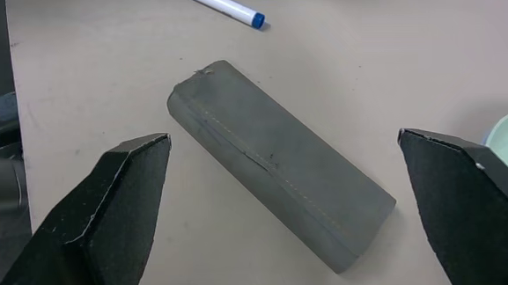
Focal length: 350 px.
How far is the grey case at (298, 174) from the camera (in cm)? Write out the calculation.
Real span ≈ 14.9 cm
Edges: (193, 75), (370, 241)
Apparent span = √((370 − 193)² + (241 − 75)²) = 243 px
Depth = focal length × real span / apparent span = 350 × 14.9 / 243 = 21.5 cm
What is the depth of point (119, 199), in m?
0.068
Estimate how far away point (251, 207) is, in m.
0.216
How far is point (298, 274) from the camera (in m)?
0.197
